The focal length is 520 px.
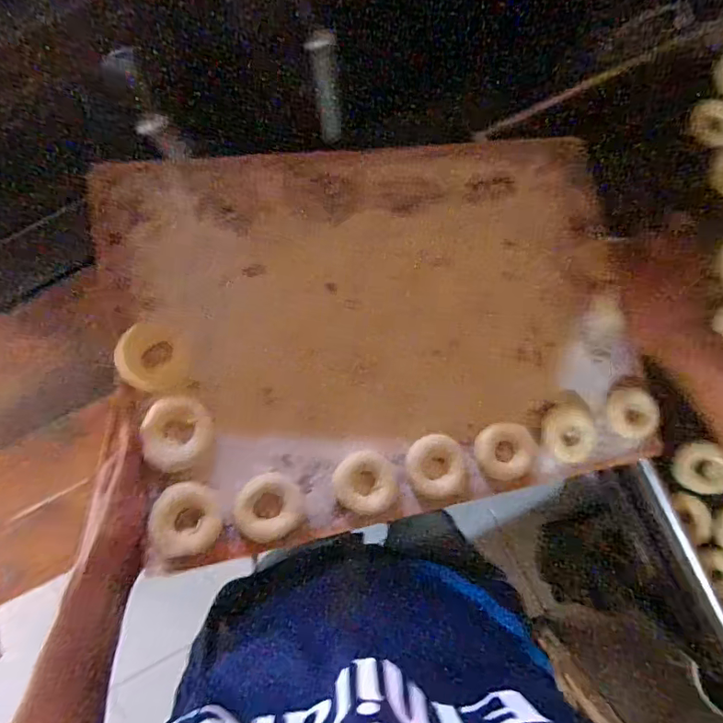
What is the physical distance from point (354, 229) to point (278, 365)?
0.18m

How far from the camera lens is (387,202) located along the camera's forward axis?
61.5 cm

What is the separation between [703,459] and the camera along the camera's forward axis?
2.386ft

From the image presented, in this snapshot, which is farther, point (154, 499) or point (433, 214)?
point (433, 214)

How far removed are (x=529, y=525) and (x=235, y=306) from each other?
634 millimetres

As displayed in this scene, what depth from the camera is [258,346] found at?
0.57 m

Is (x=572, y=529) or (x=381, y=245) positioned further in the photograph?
(x=572, y=529)

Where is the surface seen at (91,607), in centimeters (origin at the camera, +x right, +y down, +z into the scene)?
(-23.8, 21.7, 46.1)

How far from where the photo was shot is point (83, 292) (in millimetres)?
941

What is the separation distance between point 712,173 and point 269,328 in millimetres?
680

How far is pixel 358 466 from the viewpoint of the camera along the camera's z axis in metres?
0.55

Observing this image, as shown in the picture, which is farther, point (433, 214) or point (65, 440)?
point (65, 440)

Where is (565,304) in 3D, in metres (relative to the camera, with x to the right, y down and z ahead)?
(0.247, -0.070, 0.633)

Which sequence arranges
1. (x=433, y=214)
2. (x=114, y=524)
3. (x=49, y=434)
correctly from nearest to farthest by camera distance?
(x=114, y=524) < (x=433, y=214) < (x=49, y=434)

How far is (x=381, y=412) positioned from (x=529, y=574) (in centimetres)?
49.7

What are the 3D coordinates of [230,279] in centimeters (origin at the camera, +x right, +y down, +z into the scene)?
(-14.1, -8.9, 56.2)

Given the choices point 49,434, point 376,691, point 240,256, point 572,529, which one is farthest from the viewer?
point 49,434

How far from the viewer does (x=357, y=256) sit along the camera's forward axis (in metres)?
0.60

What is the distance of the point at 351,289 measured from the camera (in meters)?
0.59

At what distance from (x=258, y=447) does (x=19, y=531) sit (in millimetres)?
647

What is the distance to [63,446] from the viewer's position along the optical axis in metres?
0.95

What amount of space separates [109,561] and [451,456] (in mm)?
355

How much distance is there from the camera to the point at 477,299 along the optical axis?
61.8cm
